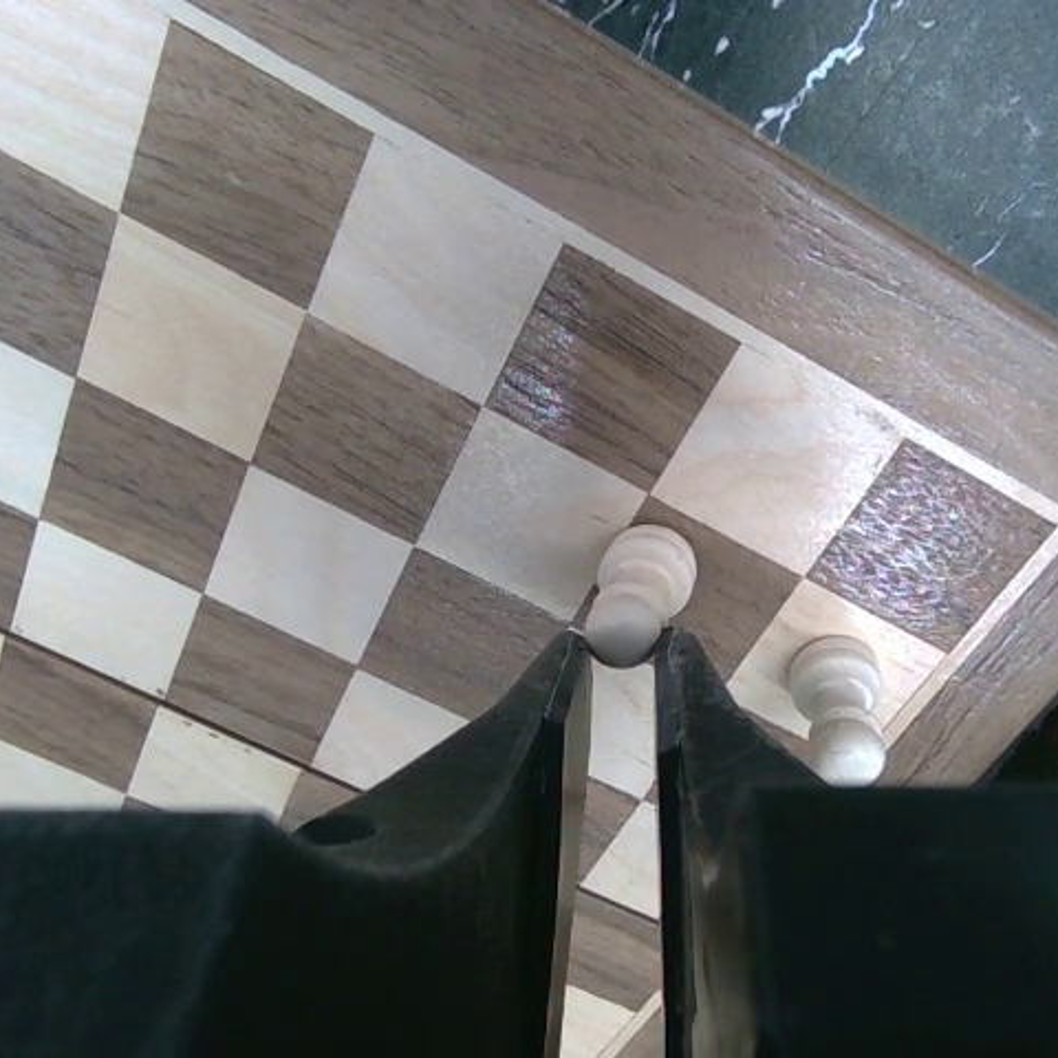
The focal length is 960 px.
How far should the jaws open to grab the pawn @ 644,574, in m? about 0.015m
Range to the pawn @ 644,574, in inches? about 6.0in
